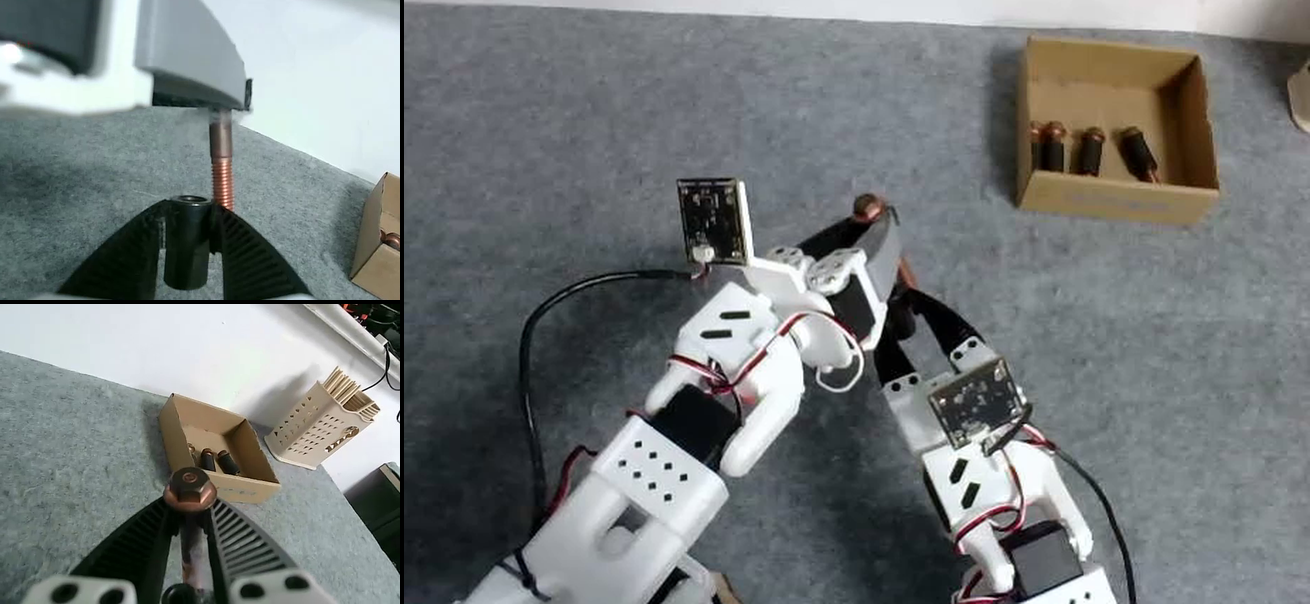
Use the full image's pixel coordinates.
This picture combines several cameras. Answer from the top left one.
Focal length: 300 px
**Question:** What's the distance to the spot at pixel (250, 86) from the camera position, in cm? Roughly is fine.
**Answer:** About 13 cm

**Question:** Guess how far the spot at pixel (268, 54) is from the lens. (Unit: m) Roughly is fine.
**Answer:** About 0.44 m

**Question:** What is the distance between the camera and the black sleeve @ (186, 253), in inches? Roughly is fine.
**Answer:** About 4 in

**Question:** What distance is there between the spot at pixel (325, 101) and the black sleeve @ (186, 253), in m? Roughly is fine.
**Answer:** About 0.38 m

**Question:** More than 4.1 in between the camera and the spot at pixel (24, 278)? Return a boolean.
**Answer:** True

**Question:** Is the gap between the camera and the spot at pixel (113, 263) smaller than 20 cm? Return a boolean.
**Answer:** True

